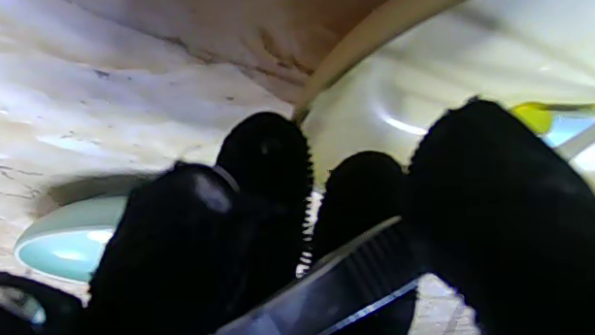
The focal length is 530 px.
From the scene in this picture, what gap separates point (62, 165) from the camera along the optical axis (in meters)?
0.159

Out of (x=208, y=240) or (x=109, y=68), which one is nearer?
(x=208, y=240)

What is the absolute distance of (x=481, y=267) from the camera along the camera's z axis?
72 mm

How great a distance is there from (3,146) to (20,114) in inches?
0.90

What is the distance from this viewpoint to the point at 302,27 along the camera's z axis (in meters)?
0.104

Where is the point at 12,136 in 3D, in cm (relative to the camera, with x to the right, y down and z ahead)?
(-8.0, -0.9, 13.9)

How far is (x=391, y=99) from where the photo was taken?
0.117 meters

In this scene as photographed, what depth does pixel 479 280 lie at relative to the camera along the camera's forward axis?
0.237 feet

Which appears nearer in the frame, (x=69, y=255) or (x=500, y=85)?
(x=500, y=85)

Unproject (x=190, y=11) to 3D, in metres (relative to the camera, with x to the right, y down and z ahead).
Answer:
(-0.020, -0.029, 0.098)

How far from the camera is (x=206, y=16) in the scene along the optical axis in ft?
0.327

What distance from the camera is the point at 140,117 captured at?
0.134 meters

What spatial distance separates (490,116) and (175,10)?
0.183ft

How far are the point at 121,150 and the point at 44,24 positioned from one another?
0.058 meters

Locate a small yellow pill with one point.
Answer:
(535, 117)

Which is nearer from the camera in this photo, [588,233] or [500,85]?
[588,233]

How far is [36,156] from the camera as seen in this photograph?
0.152m
